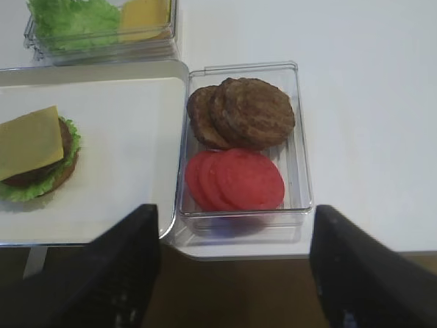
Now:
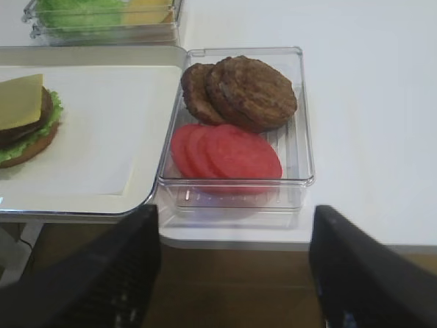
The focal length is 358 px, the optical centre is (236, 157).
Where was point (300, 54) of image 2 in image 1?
[295, 69]
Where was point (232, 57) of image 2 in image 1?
[232, 80]
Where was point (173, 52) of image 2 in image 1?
[175, 65]
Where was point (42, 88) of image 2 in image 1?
[58, 121]
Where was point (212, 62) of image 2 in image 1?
[214, 83]
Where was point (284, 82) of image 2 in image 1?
[282, 97]
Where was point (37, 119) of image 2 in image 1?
[62, 157]
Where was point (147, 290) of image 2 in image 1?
on the gripper
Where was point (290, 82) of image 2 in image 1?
[287, 97]
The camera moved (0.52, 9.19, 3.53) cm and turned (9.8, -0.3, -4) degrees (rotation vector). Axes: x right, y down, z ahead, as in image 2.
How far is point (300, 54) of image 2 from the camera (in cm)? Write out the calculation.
Match in image 1: (295, 69)
Lens distortion: small
Corrected for the turn = (295, 69) rotated by (-9.8, 0.3, 4) degrees = (299, 136)
Disparity in y = 136 - 54 = 82 px
Pixels from centre = 136 - 157 = -21 px
Depth = (focal length * move down - pixels from centre * move ahead) / disparity = (358 * 9.19 - (-21) * 3.53) / 82 = (3290.02 - (-74.13)) / 82 = 3364.15 / 82 = 41.0 cm
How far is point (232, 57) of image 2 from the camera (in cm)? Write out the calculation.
Match in image 1: (232, 80)
Lens distortion: small
Corrected for the turn = (232, 80) rotated by (-9.8, 0.3, 4) degrees = (237, 142)
Disparity in y = 142 - 57 = 85 px
Pixels from centre = 142 - 157 = -15 px
Depth = (focal length * move down - pixels from centre * move ahead) / disparity = (358 * 9.19 - (-15) * 3.53) / 85 = (3290.02 - (-52.95)) / 85 = 3342.97 / 85 = 39.3 cm
